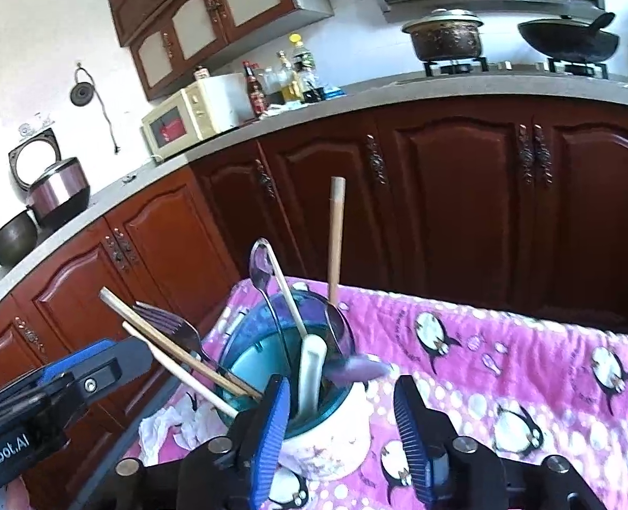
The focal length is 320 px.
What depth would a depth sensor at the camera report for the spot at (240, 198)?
Close to 1.19 m.

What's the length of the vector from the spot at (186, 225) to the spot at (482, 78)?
My estimate is 1.13 m.

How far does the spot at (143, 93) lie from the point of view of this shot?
Estimated at 1.49 m.

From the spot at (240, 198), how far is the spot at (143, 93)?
Roughly 1.08 m.

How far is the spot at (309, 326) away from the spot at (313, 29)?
That's roughly 1.45 m.

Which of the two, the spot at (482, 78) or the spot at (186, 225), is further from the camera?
It's the spot at (186, 225).

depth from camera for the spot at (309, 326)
I'd say 0.27 m.

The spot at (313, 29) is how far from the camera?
Somewhere near 1.20 m.

